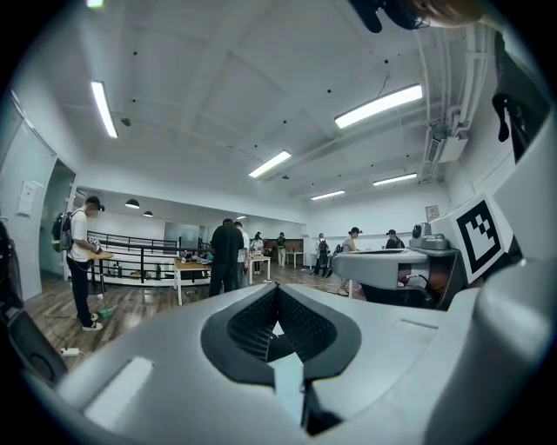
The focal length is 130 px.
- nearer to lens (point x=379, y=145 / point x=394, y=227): point x=379, y=145
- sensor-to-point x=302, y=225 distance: 6.3m
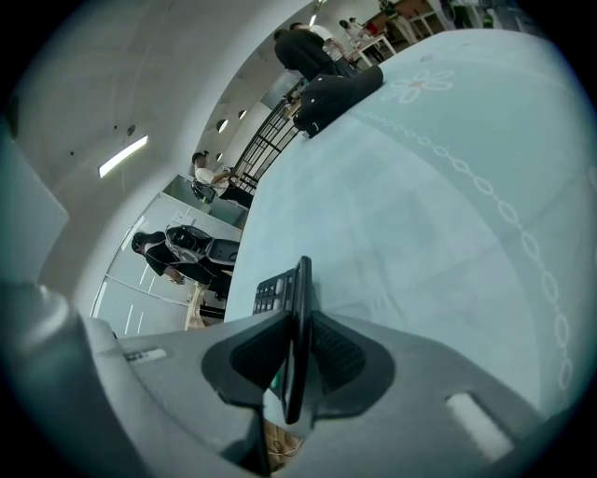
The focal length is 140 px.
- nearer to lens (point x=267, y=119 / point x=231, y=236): point x=267, y=119
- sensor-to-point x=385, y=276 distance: 0.1m
